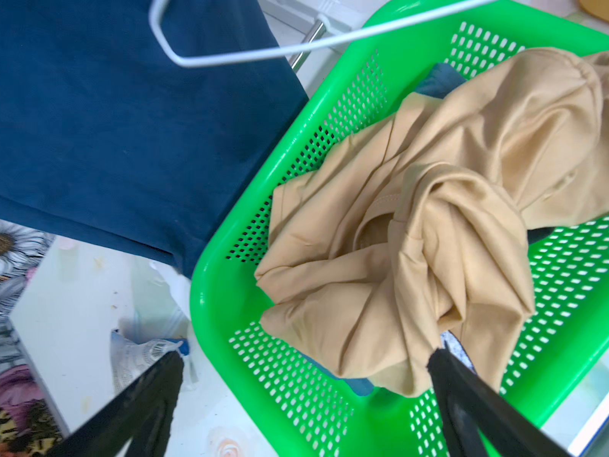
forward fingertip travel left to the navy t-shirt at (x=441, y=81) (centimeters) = 22.7
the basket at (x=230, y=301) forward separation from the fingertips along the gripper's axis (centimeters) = 13.8
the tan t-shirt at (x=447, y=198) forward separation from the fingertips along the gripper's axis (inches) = 2.8
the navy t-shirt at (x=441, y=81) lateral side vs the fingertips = right
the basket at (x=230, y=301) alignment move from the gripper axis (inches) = left: 3.2, then down: 3.9
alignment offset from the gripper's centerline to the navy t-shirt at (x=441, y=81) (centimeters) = right: 13.2, then up: 8.9
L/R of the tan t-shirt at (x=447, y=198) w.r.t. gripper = right
